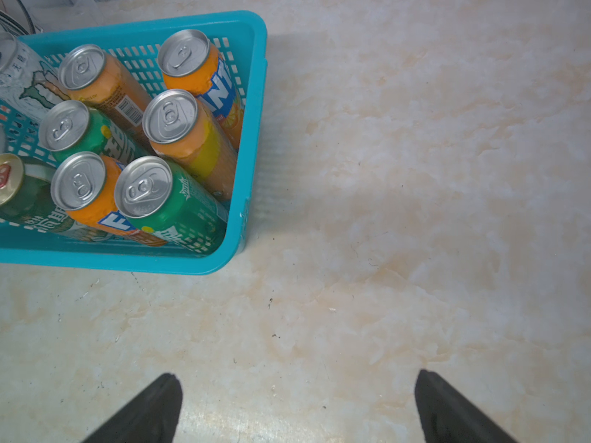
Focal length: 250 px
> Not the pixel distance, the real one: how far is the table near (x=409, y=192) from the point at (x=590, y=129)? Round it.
21 centimetres
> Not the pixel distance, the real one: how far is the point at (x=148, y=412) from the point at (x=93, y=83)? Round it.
31 centimetres
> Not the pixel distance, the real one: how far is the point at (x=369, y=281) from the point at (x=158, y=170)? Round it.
23 centimetres
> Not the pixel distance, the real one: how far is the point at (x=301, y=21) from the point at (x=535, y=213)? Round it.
39 centimetres
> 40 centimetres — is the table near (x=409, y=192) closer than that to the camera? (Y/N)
Y
